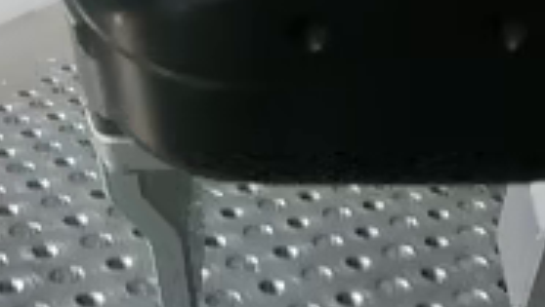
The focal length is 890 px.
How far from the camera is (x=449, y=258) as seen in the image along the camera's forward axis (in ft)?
0.79

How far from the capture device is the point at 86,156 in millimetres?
294

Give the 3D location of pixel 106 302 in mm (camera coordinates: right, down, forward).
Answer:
(-39, 35, 208)

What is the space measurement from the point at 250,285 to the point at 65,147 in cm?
10.7

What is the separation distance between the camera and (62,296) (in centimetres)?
20.9

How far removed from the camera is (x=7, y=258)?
0.739ft

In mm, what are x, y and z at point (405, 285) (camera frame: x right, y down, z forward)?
(34, 34, 227)

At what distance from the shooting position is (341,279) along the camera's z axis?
0.23 m

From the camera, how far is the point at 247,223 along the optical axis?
0.832 feet

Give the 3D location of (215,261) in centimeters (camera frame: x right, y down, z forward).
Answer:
(-1.5, 2.8, 23.1)

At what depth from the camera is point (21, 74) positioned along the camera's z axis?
375mm

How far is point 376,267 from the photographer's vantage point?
0.767 feet

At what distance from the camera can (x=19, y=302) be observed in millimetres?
205
